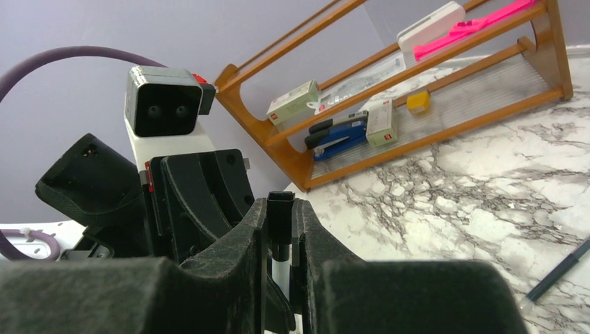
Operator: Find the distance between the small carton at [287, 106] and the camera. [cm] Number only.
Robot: 61.2
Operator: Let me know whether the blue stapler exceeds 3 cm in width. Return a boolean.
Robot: true
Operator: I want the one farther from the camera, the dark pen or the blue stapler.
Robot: blue stapler
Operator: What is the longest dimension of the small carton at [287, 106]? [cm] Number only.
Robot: 12.4
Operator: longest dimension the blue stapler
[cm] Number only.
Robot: 14.2
